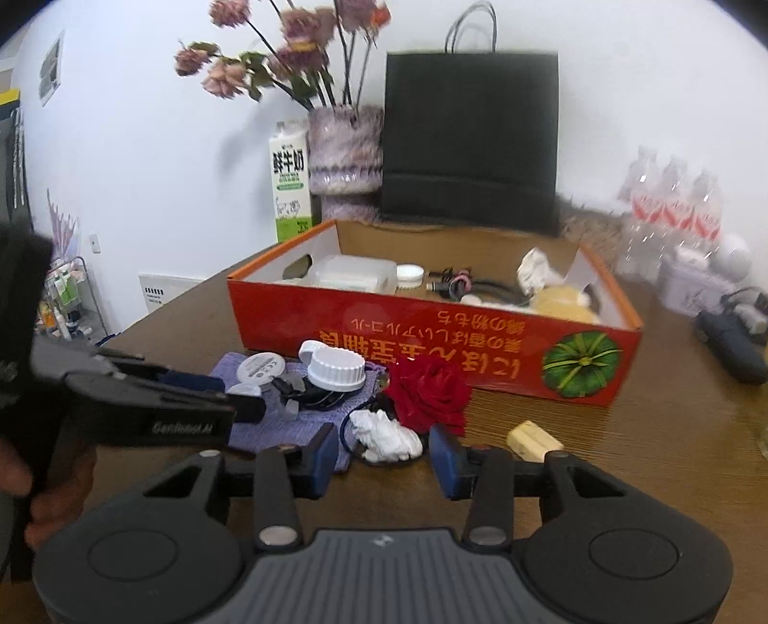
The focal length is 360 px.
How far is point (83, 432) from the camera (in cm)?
9.7
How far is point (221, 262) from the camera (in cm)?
84.0
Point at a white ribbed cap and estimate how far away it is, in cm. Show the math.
Location: (334, 369)
Endpoints: (308, 366), (364, 373)
Span in the image = √((364 - 308)² + (373 - 366)²) = 56 px
Real span ≈ 3.9 cm
Depth = focal length · real span / span in the image = 360 · 3.9 / 56 = 25.1 cm
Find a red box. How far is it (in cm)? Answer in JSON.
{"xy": [505, 352], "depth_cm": 23.1}
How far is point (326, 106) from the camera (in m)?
0.44
